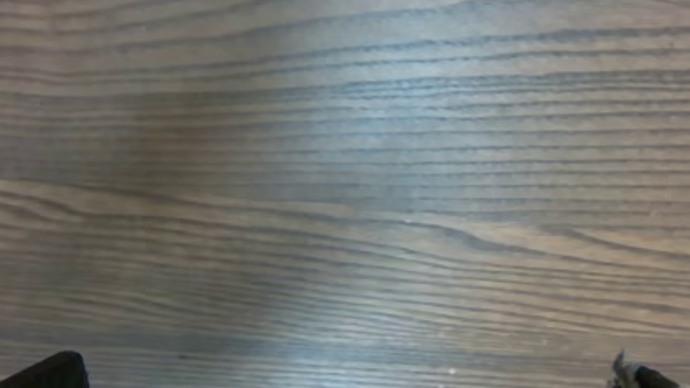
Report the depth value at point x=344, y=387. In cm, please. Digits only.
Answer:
28.4
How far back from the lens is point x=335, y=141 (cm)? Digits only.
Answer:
26.5
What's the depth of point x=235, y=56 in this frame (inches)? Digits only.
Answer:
10.0
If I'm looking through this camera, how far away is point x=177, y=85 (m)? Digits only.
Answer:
0.254
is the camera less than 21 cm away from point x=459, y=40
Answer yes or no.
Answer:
No.
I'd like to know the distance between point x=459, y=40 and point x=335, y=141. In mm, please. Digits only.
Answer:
79
